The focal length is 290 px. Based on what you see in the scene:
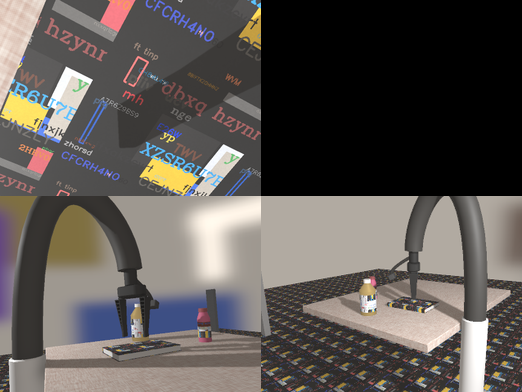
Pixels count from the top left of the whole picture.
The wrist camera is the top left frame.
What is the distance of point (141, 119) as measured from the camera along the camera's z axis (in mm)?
124

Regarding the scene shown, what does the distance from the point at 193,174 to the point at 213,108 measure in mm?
35

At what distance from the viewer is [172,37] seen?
10.9 centimetres

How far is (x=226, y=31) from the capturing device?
10.8cm

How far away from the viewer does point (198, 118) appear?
4.87 inches

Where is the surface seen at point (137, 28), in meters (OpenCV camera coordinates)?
(0.003, -0.026, 0.108)

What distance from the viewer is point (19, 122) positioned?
12.5 centimetres

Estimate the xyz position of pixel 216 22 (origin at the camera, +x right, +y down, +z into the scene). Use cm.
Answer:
(3.2, -2.8, 10.7)

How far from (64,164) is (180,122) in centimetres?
5.6

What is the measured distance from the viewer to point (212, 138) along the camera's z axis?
128 mm

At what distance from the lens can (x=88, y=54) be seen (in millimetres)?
112

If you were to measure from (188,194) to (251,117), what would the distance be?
4.9 cm

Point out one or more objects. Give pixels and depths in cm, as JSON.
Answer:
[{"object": "book", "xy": [159, 97], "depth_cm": 12.0}]

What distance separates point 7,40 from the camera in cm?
12.6
